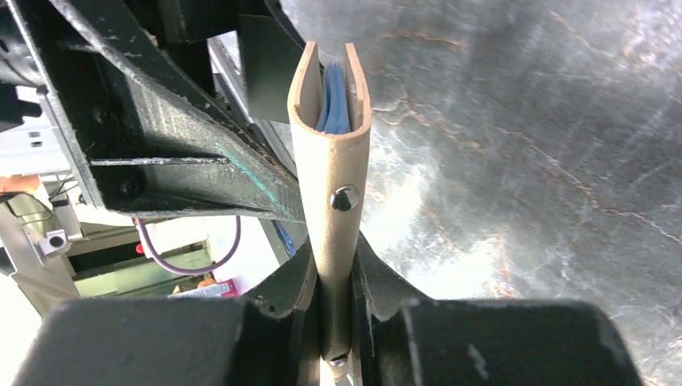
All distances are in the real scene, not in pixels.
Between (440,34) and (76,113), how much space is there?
0.491ft

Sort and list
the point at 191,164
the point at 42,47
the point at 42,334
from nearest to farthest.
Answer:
the point at 42,334 → the point at 42,47 → the point at 191,164

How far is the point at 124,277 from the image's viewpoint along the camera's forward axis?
505.0 cm

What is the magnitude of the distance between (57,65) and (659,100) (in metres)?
0.18

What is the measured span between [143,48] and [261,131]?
0.30m

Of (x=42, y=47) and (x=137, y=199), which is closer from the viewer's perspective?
(x=42, y=47)

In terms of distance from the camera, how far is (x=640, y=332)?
0.11 metres

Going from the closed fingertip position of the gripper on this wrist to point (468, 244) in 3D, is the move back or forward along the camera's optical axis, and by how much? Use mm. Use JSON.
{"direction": "forward", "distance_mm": 20}

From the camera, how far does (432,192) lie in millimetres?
184

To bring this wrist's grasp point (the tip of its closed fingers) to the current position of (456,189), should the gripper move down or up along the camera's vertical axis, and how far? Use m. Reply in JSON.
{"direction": "up", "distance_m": 0.020}

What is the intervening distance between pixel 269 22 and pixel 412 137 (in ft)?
0.32

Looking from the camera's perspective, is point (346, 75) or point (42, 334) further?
point (346, 75)

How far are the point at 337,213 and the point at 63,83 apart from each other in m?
0.10

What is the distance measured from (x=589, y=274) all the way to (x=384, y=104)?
0.432 ft

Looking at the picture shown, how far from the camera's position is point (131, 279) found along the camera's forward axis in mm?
5080

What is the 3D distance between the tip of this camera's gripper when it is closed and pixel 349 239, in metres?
0.06

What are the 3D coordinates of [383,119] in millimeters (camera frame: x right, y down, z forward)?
(26, -45, 208)

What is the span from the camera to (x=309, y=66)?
0.10 meters

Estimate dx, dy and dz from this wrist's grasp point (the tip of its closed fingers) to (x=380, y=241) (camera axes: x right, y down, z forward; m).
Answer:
(0.029, 0.015, 0.087)

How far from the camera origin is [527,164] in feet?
0.44

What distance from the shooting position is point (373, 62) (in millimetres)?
206

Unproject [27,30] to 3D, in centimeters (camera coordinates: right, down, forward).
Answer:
(-8.9, -4.7, 9.9)

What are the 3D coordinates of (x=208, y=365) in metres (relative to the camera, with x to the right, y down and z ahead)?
(-0.011, 0.015, 0.030)

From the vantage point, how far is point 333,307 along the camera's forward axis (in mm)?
104

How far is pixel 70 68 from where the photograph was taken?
4.36 inches

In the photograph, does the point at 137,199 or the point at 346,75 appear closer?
the point at 346,75

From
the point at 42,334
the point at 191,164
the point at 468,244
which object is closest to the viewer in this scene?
the point at 42,334
